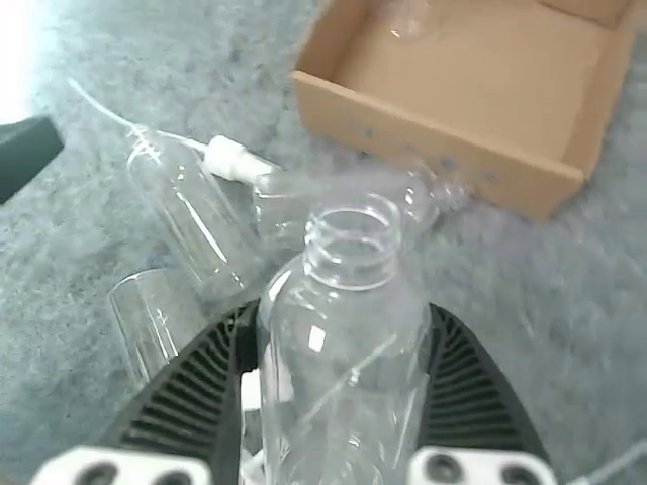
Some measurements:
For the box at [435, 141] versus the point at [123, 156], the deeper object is the point at [123, 156].
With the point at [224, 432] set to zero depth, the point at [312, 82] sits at 6.5 inches.
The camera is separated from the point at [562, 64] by 12.2 inches.
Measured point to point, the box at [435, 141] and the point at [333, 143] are 3.1 inches apart.
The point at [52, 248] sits 11.3 inches from the camera.
